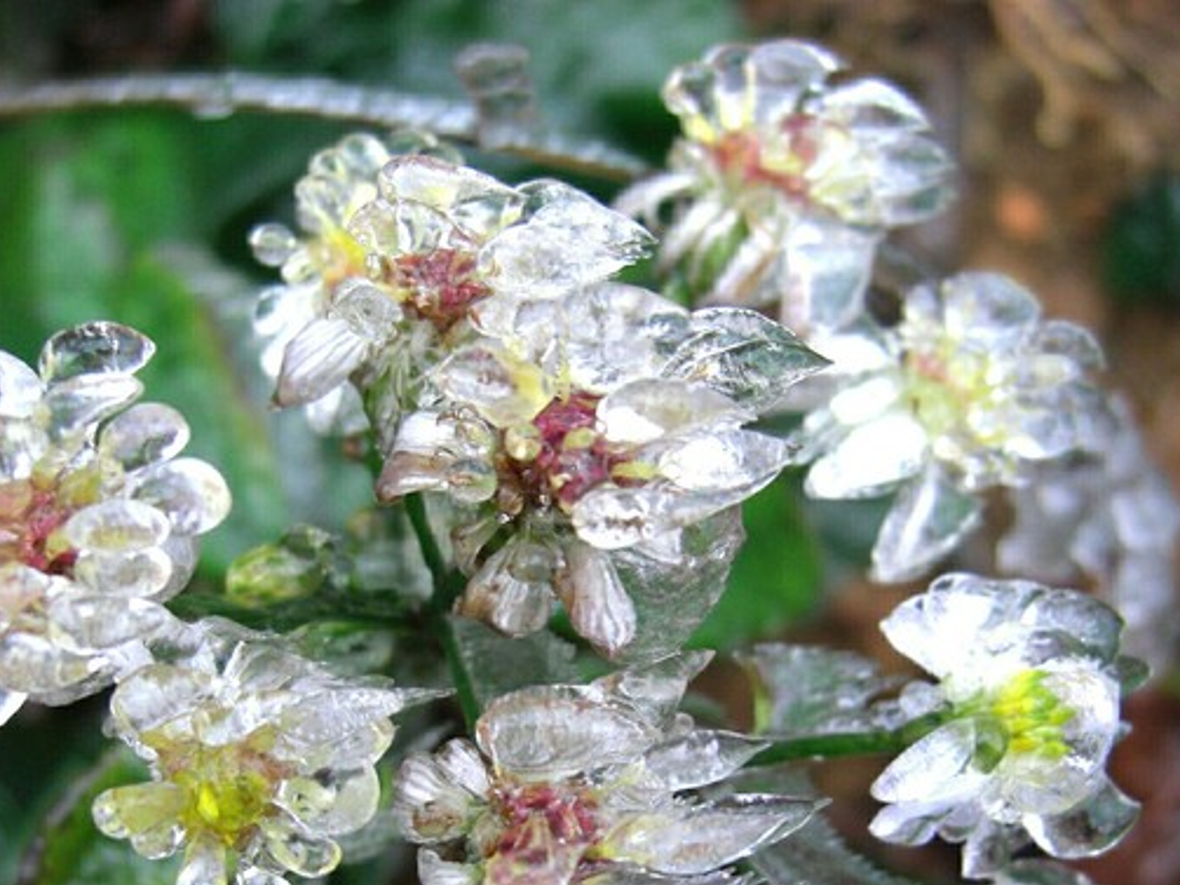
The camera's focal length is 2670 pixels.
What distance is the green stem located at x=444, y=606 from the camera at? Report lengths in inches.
about 5.2 inches

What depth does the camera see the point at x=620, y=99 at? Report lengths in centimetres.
about 19.3 centimetres

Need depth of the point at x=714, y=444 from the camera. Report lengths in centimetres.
about 11.8 centimetres

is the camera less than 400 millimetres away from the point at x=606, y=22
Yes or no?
yes

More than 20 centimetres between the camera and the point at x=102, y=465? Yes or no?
no

